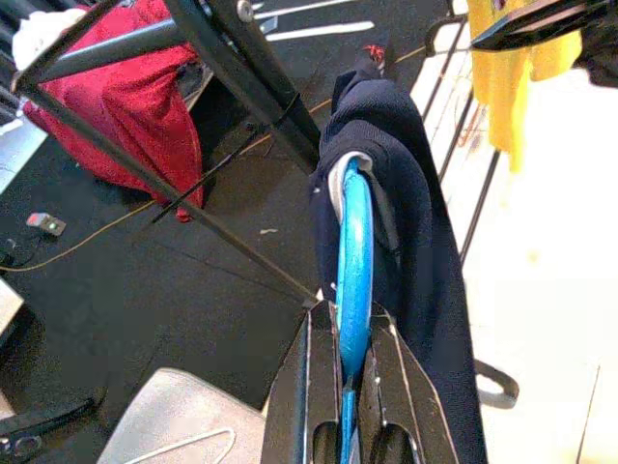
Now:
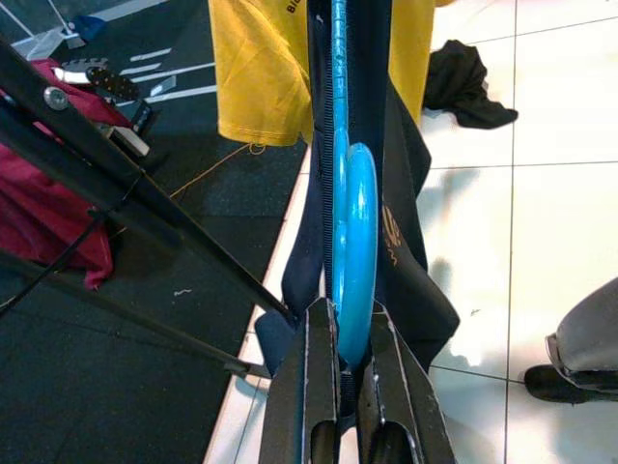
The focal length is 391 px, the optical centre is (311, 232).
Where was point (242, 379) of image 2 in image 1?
hidden
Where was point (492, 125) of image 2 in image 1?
out of view
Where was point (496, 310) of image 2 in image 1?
[595, 292]
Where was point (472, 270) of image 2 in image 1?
[573, 246]
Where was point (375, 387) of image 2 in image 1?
on the gripper
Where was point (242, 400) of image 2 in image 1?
hidden
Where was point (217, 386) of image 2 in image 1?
[293, 321]
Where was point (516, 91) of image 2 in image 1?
out of view
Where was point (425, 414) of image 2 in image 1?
on the gripper
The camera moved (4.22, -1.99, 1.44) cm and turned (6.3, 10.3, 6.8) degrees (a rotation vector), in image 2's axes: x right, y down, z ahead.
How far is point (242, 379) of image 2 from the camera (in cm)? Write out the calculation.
Same point in image 1: hidden, so can't triangulate
Depth ≈ 100.5 cm
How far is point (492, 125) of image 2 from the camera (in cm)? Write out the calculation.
Same point in image 1: out of view, so can't triangulate
Depth ≈ 117.4 cm
